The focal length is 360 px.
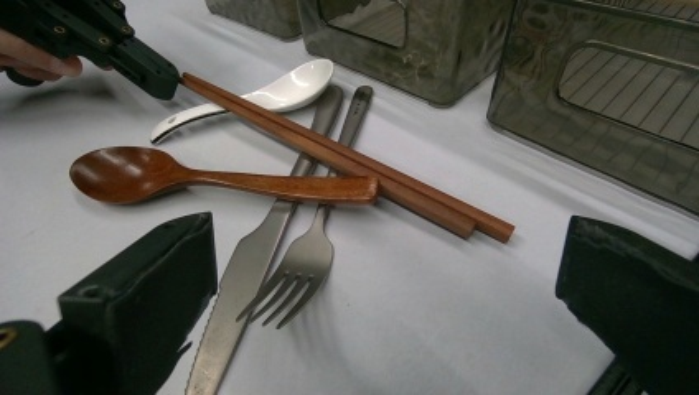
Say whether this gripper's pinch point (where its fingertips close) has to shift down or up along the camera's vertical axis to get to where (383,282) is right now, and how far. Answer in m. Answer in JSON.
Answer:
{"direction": "down", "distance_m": 0.030}

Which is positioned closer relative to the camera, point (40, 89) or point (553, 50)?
point (553, 50)

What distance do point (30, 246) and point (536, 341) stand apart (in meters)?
0.251

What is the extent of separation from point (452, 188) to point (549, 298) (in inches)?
2.72

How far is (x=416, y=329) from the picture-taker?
139 millimetres

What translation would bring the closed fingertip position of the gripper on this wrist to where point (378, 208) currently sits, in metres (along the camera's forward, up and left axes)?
(0.071, 0.001, -0.006)

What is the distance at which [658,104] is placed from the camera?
0.212 metres

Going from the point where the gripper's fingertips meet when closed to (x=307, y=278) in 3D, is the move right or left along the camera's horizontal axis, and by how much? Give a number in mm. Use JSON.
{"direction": "left", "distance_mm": 27}

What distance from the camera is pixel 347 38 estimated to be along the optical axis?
0.260 metres

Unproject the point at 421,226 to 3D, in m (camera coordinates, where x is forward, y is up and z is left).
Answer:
(0.173, -0.014, -0.035)

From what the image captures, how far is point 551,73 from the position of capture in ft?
0.563

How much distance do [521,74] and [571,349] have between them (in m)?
0.131

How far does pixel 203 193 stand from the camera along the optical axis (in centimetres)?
20.5

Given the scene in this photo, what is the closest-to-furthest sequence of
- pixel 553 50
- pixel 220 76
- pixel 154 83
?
1. pixel 553 50
2. pixel 154 83
3. pixel 220 76

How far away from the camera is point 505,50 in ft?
0.602

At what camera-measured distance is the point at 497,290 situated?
0.481ft

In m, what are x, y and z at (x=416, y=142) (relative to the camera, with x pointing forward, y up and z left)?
(0.216, 0.033, -0.040)

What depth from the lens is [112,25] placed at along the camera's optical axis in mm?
241

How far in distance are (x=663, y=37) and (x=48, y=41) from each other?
32.7 centimetres

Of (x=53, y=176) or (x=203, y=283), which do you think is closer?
(x=203, y=283)

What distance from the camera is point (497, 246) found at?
0.161m

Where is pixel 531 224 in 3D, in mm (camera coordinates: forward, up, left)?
(167, -13, -85)

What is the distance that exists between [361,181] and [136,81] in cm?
18.8

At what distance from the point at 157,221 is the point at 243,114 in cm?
8.6

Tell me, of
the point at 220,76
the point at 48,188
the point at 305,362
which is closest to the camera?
the point at 305,362

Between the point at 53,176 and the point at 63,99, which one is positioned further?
the point at 63,99

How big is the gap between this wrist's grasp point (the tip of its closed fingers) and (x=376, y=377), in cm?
6.1
